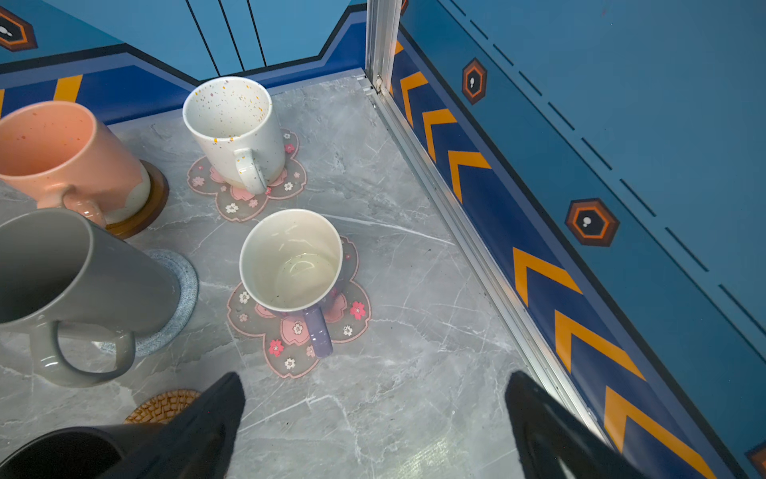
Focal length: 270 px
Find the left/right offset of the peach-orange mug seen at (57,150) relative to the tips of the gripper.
Left: 335 millimeters.

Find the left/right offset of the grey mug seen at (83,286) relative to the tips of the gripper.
Left: 196 millimeters.

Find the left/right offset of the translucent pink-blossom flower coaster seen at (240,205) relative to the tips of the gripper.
Left: 167 millimeters.

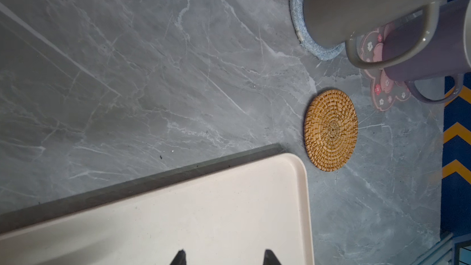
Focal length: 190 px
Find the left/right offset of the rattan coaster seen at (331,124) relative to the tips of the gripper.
Right: 153 millimeters.

